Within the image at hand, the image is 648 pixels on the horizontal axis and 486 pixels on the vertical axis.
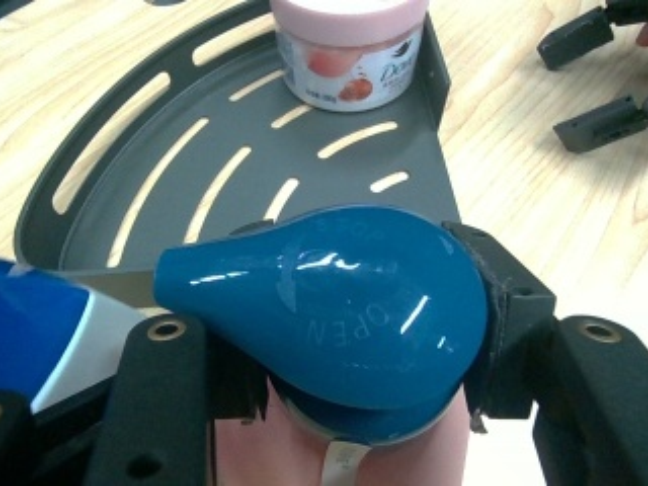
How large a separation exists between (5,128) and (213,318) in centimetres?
30.8

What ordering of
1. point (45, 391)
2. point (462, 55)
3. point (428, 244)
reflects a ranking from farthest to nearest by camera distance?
point (462, 55) → point (428, 244) → point (45, 391)

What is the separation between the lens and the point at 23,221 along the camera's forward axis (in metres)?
0.206

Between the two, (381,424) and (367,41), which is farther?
(367,41)

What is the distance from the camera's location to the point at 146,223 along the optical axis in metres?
0.251

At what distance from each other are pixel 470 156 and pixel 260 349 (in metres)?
0.227

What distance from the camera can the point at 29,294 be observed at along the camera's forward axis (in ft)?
0.223

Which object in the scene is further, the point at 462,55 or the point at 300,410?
the point at 462,55

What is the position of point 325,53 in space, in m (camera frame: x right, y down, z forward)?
(0.001, -0.107, 0.249)

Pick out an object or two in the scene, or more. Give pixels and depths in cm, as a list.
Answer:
- tray [191, 160]: 27.3 cm
- jar [353, 51]: 24.5 cm
- glossy blue flip cap [343, 304]: 7.4 cm

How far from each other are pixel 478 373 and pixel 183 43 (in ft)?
0.896

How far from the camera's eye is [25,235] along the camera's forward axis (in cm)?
20.6

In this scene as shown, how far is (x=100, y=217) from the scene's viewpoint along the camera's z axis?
253 millimetres

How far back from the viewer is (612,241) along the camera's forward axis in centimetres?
23.7

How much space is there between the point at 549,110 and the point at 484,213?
9.7 cm

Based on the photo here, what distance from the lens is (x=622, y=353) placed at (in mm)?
66

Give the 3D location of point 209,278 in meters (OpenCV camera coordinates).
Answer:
(-0.021, 0.006, 0.079)

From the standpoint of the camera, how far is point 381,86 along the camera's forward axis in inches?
10.66
